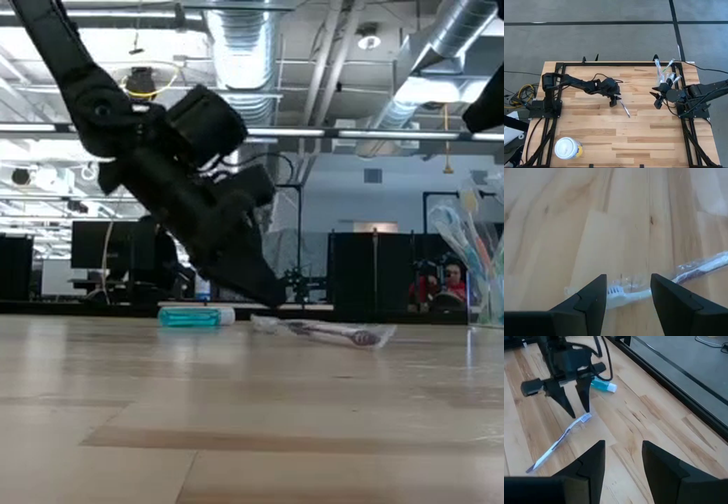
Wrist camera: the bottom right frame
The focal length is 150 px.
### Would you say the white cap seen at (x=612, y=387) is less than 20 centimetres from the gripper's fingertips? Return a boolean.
False

